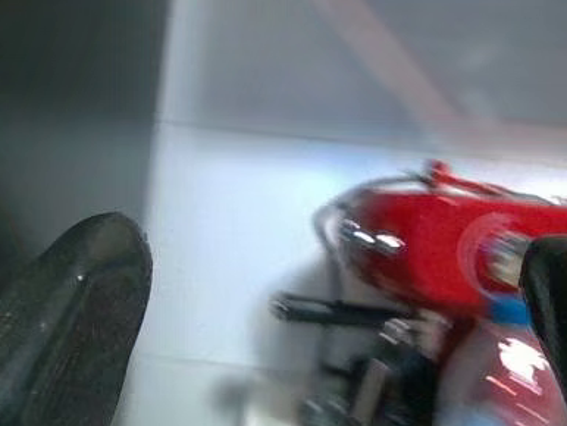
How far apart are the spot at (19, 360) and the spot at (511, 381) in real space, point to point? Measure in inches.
around 9.2 in

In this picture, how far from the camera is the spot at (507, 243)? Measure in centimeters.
around 46.7 cm

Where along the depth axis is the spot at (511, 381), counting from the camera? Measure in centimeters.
around 25.3 cm

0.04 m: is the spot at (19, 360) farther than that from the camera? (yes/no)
yes

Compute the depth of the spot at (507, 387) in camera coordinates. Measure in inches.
around 9.9 in

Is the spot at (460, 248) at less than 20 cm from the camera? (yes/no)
no

